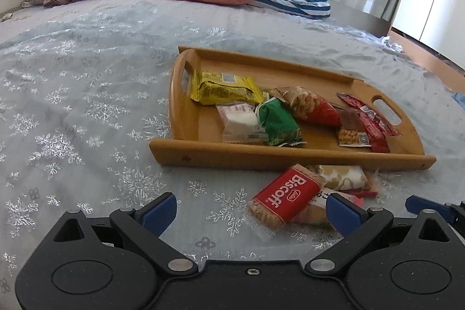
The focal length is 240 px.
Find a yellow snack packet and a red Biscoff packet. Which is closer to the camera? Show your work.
Yellow snack packet: pixel (212, 87), depth ≈ 27.4 cm
Red Biscoff packet: pixel (271, 209), depth ≈ 17.8 cm
Compare the depths: 17.8 < 27.4
Answer: red Biscoff packet
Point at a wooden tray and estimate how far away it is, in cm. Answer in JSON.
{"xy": [197, 127], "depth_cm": 24.6}
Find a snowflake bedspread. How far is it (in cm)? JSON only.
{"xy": [82, 102], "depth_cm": 23.3}
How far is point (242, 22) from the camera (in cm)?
75.3
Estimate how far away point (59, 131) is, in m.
0.188
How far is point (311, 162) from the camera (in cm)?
22.8
